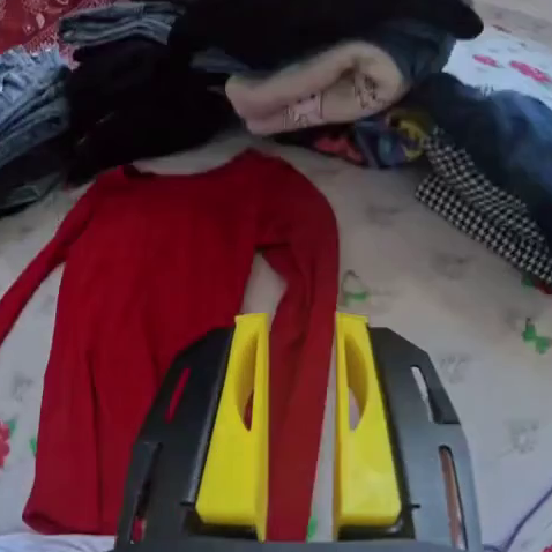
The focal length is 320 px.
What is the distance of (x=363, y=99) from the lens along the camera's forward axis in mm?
393

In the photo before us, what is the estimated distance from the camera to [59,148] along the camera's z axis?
581 mm

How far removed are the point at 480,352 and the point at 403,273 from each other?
145 mm

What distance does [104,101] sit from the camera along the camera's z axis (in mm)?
524

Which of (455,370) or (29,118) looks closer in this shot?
(455,370)

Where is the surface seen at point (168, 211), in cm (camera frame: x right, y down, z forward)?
(-17.7, -10.8, 51.8)

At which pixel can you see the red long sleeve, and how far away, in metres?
(165, 278), 0.455 metres

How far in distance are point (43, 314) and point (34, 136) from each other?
1.143 feet

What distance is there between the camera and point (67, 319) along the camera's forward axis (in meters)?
0.439

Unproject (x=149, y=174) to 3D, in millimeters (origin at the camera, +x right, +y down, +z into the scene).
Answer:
(-246, -202, 601)

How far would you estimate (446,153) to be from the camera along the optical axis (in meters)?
0.395

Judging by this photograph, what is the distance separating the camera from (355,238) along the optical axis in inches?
17.92

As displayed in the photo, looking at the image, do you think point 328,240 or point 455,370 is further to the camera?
point 328,240

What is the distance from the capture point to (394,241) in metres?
0.445

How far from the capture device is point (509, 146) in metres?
0.302

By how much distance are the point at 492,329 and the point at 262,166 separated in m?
0.435

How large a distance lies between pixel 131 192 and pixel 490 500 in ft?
2.364
